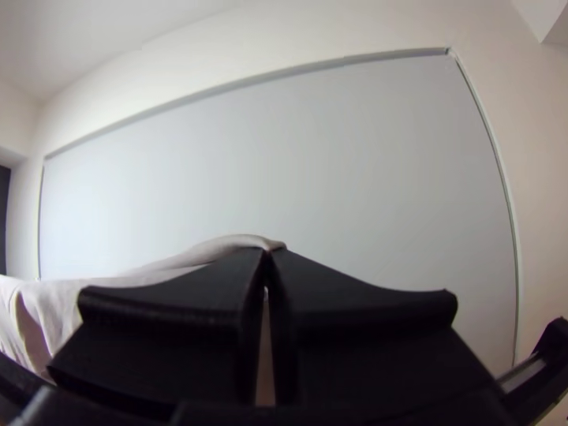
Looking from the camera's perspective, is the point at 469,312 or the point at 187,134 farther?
the point at 187,134

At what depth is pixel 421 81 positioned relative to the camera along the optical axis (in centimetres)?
64.1

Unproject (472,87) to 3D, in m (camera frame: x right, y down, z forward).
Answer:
(0.578, -0.353, 0.606)

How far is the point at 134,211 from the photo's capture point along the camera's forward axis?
0.763 m

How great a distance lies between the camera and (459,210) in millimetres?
588

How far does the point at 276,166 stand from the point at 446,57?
643 millimetres

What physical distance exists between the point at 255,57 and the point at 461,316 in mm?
959

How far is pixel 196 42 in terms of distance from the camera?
80.6cm

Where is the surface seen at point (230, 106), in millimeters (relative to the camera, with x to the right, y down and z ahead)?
(-156, -314, 744)

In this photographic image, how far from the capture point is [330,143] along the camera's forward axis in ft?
2.211

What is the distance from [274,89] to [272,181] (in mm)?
274

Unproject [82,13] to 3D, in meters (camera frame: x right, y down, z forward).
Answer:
(-0.797, -0.768, 0.619)

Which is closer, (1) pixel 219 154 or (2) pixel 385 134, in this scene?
(2) pixel 385 134

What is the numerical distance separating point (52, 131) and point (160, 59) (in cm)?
72.5

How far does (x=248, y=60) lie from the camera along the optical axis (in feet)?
2.450

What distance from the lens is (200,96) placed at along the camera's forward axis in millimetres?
768

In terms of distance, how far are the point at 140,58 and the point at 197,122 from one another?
0.485 m

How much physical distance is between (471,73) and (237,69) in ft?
2.464

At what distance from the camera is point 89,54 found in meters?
0.839

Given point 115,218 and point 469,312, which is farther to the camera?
point 115,218

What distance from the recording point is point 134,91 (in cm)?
83.3
